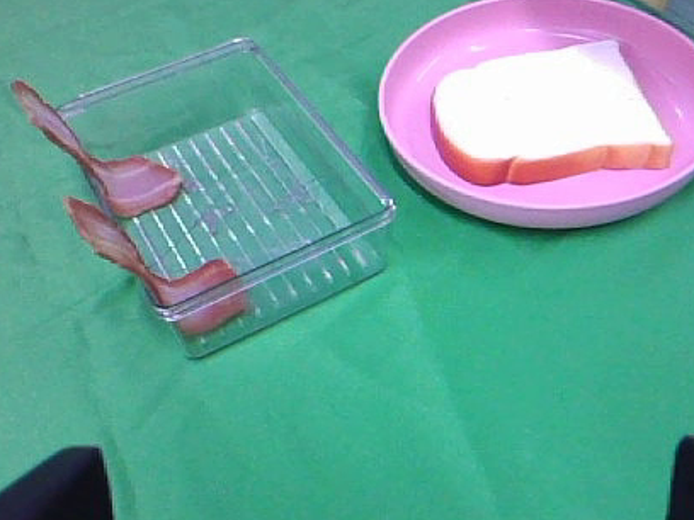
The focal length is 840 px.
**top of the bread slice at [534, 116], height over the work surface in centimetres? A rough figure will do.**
Its top is 3 centimetres up.

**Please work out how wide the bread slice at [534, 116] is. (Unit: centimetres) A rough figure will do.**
Just about 13 centimetres.

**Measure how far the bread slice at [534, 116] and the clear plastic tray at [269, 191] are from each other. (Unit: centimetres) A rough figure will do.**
17 centimetres

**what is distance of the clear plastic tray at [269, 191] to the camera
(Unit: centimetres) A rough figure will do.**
52 centimetres or so.

